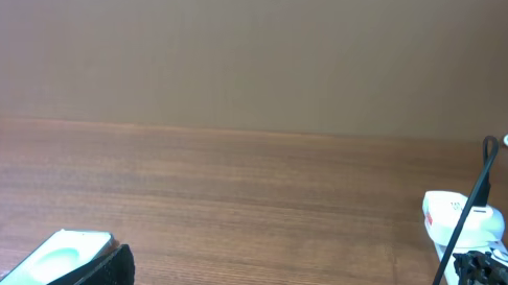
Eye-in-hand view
### Would you say the phone @ (72, 246) is left or right of the gripper?
1: left 2: right
1: left

### How much approach distance remains between the fingertips and the phone @ (72, 246)?
1: 19.9cm 2: 31.6cm
1: 19.9cm

